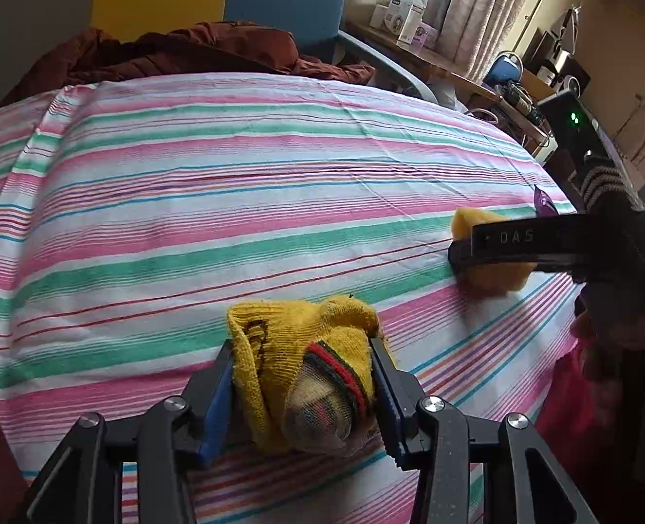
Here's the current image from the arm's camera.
Query: Of the two, the spot at (469,340) and the spot at (516,319), which one is farther back?
Result: Looks like the spot at (516,319).
Query: Of the two, the spot at (413,235) and the spot at (546,160), which one is farther back?
Result: Looks like the spot at (546,160).
Query: Of the two, the spot at (183,81) and the spot at (300,313), which one is farther back?
Result: Looks like the spot at (183,81).
Query: Give me the direct distance from the spot at (183,81) to the spot at (546,160).
Result: Estimated: 98.1 inches.
Query: Estimate the distance between the camera and the spot at (137,323).
Result: 4.8 inches.
